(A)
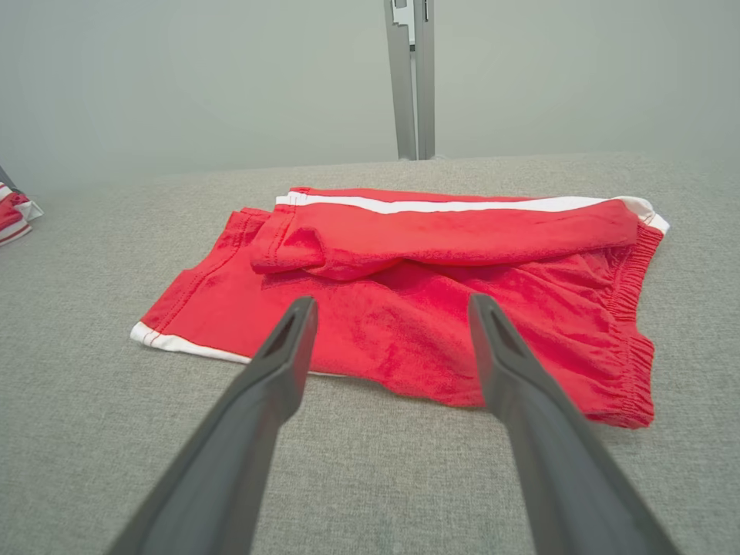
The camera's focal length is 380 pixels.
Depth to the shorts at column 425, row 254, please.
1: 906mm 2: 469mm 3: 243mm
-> 3
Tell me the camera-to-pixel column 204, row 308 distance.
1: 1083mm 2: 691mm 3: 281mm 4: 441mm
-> 3
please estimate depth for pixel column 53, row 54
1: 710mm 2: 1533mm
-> 1
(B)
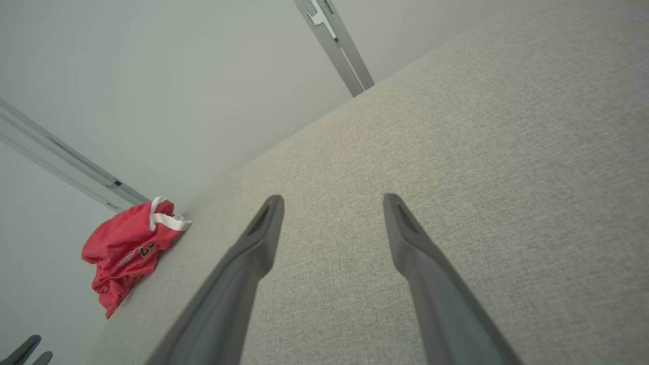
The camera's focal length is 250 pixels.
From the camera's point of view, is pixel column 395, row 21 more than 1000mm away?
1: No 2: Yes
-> 1
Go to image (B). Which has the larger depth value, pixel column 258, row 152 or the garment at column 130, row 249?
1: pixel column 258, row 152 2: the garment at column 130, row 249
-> 1
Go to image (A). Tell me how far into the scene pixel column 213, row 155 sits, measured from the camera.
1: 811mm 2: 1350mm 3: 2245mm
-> 1
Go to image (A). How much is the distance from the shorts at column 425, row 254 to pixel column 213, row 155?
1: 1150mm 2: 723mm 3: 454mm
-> 2
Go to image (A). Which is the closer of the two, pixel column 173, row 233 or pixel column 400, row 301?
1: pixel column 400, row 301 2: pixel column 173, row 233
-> 1
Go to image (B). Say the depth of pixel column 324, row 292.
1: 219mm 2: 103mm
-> 1
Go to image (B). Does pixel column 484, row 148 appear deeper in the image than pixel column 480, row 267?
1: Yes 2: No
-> 1
